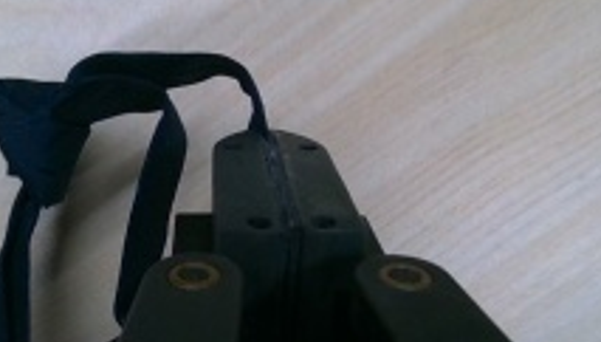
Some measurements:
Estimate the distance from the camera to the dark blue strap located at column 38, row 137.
The depth is 11.1cm.
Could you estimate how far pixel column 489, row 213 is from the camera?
It's roughly 14.9cm from the lens.
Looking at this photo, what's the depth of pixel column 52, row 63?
Looks like 13.9cm.
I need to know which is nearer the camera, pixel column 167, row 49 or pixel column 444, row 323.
Pixel column 444, row 323 is nearer the lens.
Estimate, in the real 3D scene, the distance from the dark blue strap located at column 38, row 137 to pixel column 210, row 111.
Close to 4.3cm.
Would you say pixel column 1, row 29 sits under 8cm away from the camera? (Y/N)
N
